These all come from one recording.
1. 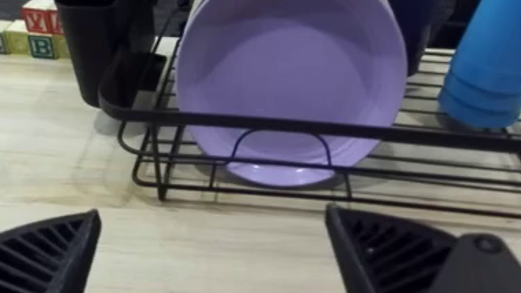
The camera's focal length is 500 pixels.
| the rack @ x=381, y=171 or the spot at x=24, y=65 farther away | the spot at x=24, y=65 |
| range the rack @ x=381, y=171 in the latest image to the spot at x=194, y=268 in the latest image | 188 mm |
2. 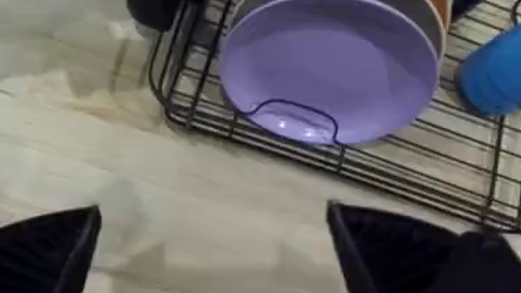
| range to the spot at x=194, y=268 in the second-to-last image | 351 mm |
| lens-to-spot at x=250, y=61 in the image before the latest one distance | 401 mm |
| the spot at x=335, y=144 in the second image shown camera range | 508 mm |
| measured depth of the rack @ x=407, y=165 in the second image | 527 mm |
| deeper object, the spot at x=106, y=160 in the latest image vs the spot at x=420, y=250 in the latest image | the spot at x=106, y=160 in the latest image |
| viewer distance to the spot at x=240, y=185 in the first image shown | 424 mm |
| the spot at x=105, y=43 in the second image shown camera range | 478 mm |
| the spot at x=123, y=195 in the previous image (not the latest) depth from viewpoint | 403 mm |
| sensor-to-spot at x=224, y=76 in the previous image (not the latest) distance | 404 mm |
